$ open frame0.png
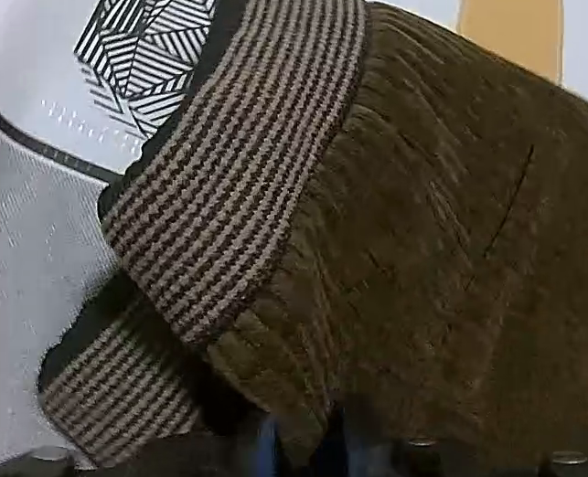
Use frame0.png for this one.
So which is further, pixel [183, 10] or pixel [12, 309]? pixel [183, 10]
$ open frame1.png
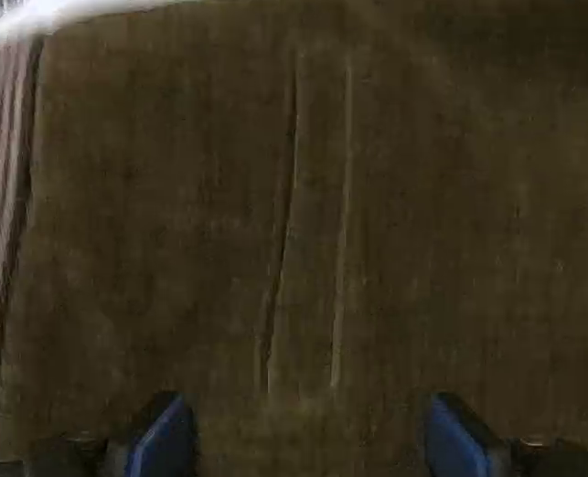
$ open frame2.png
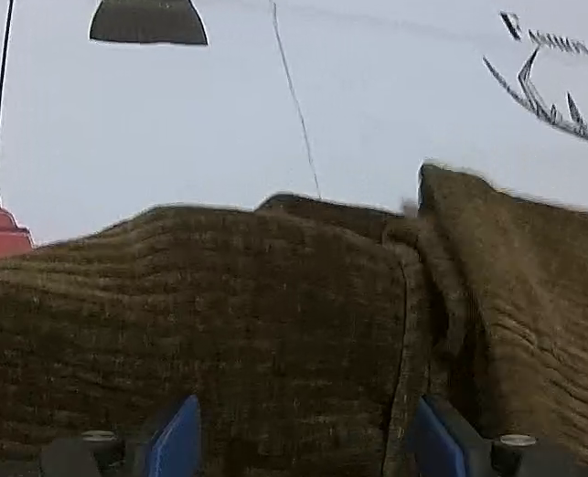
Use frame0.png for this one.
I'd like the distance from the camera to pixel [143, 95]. approximately 23.1 centimeters
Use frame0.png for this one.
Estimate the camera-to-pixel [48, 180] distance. approximately 20.8 centimeters
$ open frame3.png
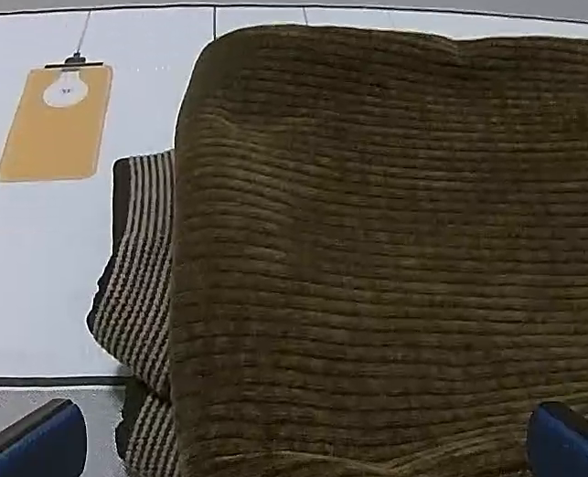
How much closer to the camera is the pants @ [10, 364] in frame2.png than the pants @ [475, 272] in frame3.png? 9.4 centimeters
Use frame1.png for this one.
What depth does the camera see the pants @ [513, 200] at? approximately 18.3 centimeters
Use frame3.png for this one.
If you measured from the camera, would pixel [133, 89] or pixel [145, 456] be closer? pixel [145, 456]
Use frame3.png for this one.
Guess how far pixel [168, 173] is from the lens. approximately 28.2 centimeters
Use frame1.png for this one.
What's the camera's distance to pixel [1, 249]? approximately 15.8 centimeters
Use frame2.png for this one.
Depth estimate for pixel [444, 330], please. approximately 20.4 centimeters
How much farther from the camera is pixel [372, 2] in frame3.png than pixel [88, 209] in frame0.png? 31.1 centimeters
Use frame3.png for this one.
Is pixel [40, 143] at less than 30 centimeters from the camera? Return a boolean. false
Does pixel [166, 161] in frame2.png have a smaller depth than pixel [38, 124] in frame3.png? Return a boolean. true
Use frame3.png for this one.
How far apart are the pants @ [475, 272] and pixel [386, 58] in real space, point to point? approximately 12.1 centimeters
